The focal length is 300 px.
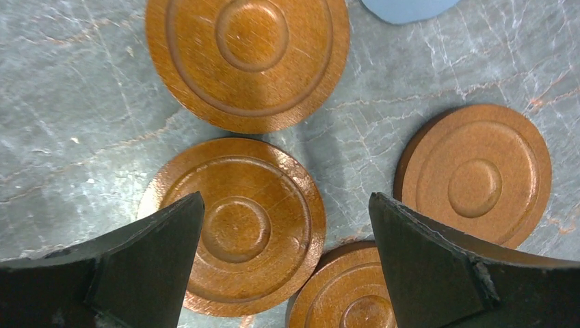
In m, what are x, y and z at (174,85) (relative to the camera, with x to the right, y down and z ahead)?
(-0.061, -0.042, 0.156)

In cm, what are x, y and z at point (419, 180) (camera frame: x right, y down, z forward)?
(8.3, 1.0, 18.6)

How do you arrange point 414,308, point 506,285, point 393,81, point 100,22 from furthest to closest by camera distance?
point 393,81 > point 100,22 > point 414,308 > point 506,285

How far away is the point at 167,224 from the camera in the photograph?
0.346ft

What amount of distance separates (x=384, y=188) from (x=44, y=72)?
0.207 metres

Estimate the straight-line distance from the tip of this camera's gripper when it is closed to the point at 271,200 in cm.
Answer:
2.8

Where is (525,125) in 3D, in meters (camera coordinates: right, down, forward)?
(0.154, -0.026, 0.190)

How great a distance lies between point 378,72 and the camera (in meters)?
0.183

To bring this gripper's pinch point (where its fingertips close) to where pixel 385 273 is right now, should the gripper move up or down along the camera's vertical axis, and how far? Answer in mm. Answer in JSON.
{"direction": "down", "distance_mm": 31}

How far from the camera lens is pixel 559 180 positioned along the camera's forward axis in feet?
0.707

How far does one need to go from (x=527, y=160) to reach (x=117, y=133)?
0.849 ft

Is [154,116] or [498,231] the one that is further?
[498,231]

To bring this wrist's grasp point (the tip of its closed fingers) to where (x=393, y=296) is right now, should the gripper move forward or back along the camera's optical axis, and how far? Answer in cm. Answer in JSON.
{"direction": "back", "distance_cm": 3.2}

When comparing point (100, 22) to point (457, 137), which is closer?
point (100, 22)

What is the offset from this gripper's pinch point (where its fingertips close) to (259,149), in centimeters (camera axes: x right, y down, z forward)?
(-1.5, -2.5, 2.0)

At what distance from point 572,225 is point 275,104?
24.3cm

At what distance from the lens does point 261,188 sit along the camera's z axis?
174 millimetres

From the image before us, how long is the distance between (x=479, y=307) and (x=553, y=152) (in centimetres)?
21.3

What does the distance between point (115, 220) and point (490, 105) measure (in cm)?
23.8

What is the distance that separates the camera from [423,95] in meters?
0.190

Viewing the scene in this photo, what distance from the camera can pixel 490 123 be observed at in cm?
18.7

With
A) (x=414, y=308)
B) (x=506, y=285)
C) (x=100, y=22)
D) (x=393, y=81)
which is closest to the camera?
(x=506, y=285)

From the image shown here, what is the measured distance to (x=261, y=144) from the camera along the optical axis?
0.170 meters

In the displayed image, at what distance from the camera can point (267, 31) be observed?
0.164 metres

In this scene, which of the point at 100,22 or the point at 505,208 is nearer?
the point at 100,22

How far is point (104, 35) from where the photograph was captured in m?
0.157

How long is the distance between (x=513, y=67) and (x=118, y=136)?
254mm
